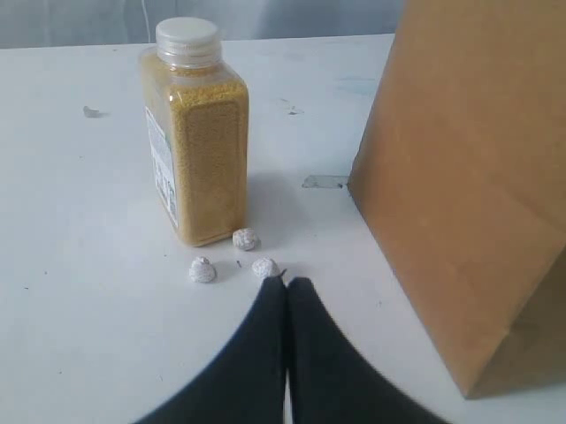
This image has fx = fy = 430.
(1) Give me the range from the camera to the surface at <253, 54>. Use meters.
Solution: 0.663 m
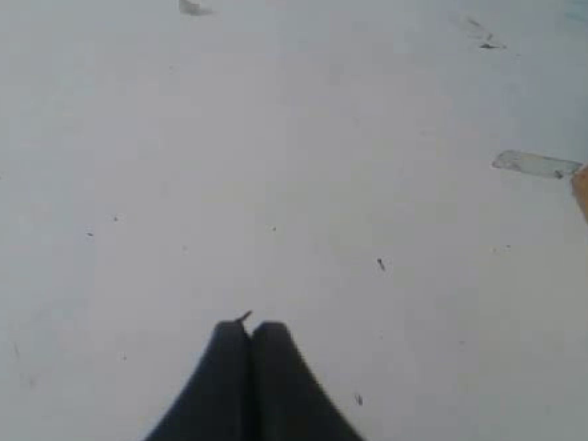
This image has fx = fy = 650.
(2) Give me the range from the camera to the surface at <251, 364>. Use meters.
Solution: 0.099 m
